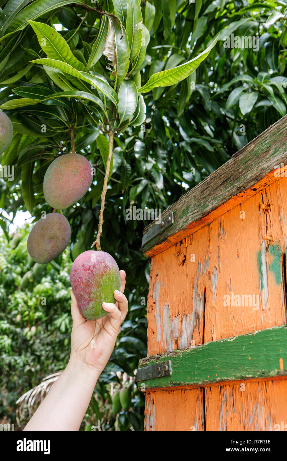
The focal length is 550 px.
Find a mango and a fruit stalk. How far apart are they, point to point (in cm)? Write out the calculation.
Mango: pixel (94, 282), depth ≈ 92.6 cm
Fruit stalk: pixel (104, 191), depth ≈ 90.9 cm
Gap across the image ≈ 15.3 cm
Depth gap = 92.6 − 90.9 = 1.7 cm
Total distance = √(gap across the image² + depth gap²) = √(15.3² + 1.7²) = 15.4 cm
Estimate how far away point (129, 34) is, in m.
0.989
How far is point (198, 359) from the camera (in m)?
0.989
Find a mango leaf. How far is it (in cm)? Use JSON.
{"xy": [81, 76], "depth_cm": 91.8}
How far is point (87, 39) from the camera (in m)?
1.239
